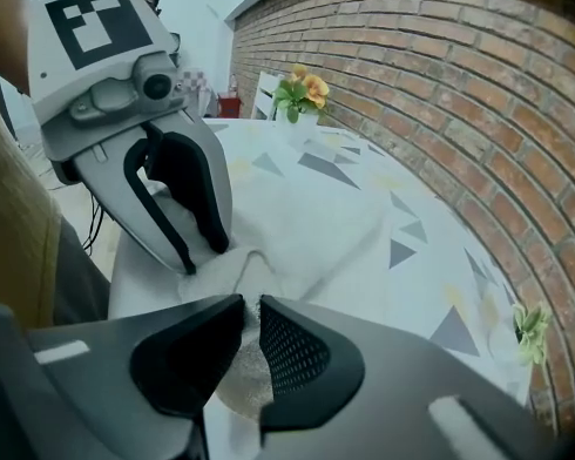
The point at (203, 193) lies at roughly 116 mm from the camera.
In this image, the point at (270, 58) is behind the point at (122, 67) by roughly 809 mm.
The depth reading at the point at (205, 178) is 113 mm.
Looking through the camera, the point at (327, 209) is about 227 mm away.
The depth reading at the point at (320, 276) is 161 mm.
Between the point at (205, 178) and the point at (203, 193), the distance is 11 mm.
